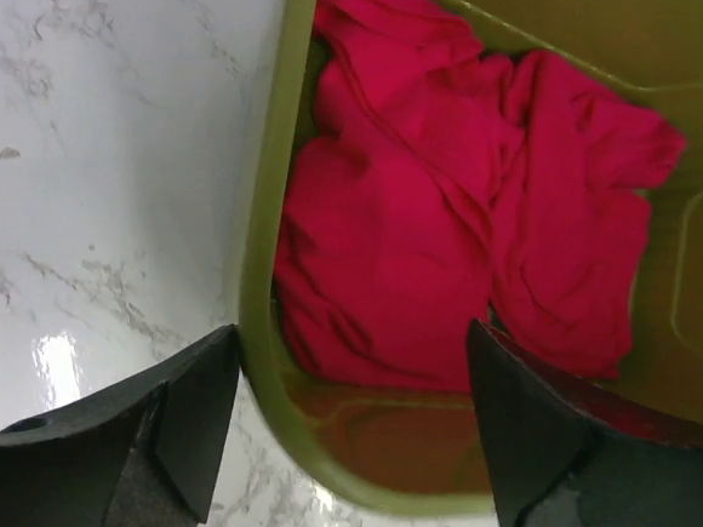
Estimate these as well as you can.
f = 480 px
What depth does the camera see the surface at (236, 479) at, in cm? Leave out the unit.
30.0
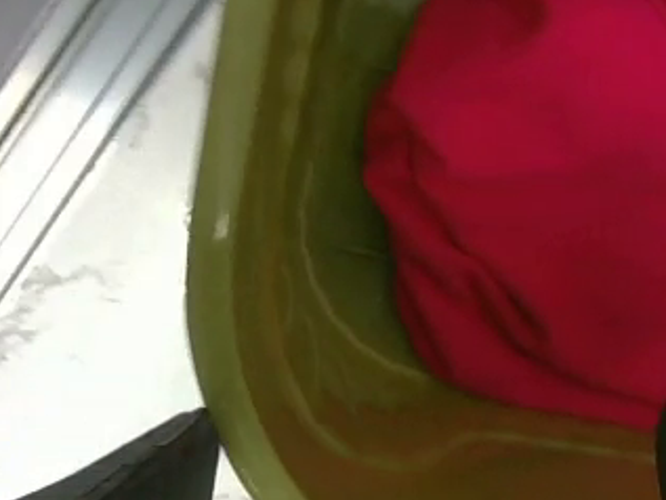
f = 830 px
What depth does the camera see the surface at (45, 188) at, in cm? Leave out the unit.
31.4
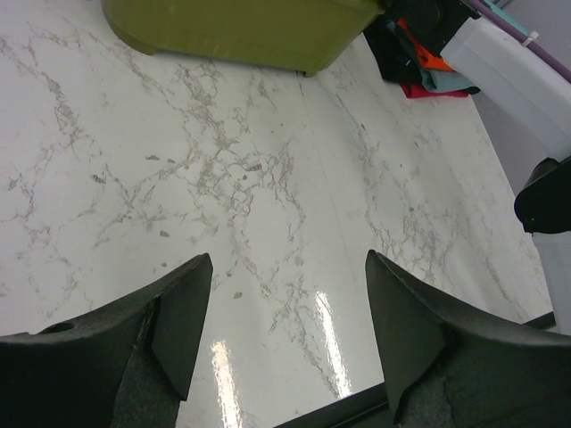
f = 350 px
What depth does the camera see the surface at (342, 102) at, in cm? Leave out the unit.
59.7
